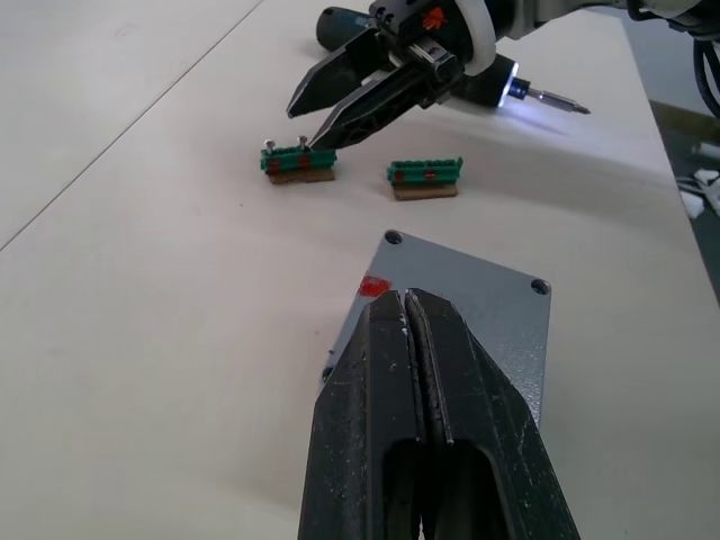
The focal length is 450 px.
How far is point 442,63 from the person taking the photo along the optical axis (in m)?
0.221

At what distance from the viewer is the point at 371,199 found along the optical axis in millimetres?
258

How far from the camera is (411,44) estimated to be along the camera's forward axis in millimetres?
231

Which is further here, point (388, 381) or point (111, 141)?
point (111, 141)

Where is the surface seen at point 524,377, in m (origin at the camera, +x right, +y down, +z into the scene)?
(0.054, 0.035, 0.143)

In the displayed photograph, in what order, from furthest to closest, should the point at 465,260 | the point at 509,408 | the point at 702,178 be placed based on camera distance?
the point at 702,178, the point at 465,260, the point at 509,408

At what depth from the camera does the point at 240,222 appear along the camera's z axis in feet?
0.783

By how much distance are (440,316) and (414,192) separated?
19.1cm

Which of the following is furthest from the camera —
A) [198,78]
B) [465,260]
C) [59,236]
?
[198,78]

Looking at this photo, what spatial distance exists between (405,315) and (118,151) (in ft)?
0.832

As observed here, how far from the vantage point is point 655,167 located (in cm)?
31.7

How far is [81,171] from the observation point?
0.249 metres

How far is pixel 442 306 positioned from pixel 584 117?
339 mm

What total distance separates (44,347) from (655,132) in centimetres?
42.4

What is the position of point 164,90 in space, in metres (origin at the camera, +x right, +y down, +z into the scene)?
(-0.136, -0.125, 0.306)

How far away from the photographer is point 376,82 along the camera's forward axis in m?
0.237

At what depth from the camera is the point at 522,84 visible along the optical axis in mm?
336

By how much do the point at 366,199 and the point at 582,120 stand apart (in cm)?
20.6

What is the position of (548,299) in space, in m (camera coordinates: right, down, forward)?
(0.071, 0.012, 0.166)

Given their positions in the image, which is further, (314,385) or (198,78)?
(198,78)

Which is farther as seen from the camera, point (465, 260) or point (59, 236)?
point (59, 236)

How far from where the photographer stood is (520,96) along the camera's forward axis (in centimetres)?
34.2

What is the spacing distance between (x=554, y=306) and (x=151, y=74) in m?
0.310
